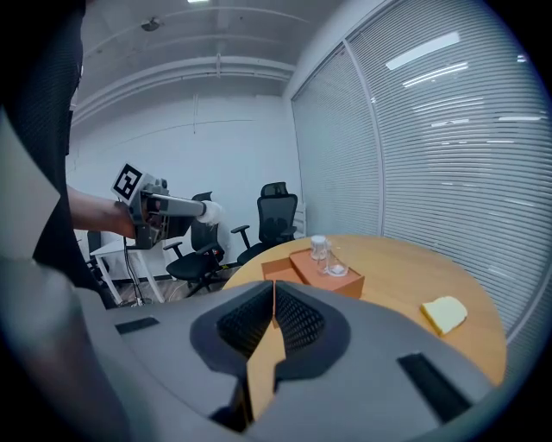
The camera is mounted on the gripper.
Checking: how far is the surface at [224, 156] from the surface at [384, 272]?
193 centimetres.
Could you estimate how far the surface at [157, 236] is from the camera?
19 centimetres.
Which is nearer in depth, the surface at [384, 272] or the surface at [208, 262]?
The surface at [384, 272].
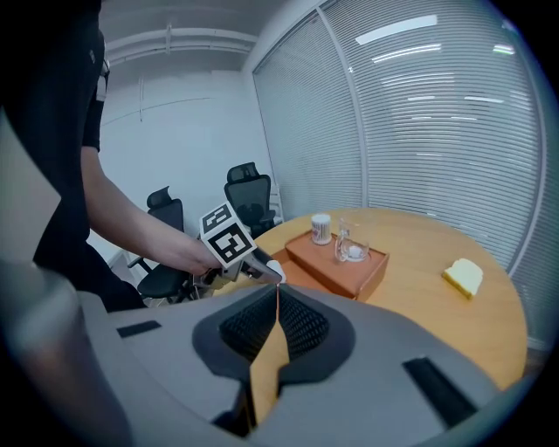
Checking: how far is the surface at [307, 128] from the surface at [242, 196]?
88 centimetres.
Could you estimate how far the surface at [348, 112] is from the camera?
67 centimetres.
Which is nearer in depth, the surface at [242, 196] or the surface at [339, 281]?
The surface at [339, 281].
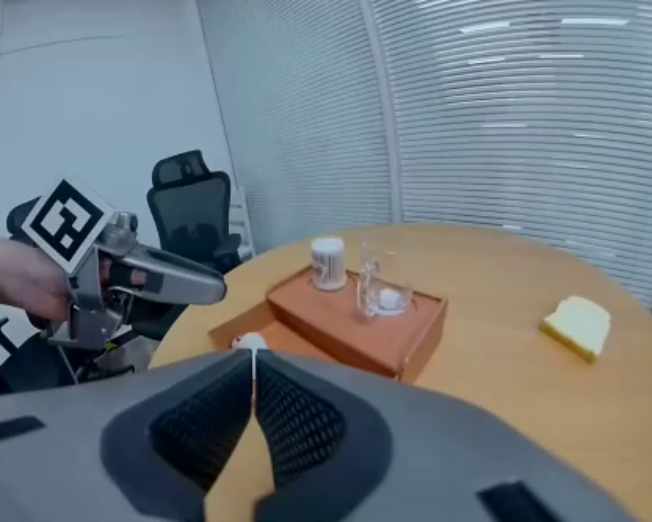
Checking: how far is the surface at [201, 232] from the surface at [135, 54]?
136 centimetres.
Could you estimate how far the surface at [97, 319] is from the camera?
15 centimetres.
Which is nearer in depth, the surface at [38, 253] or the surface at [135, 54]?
The surface at [38, 253].
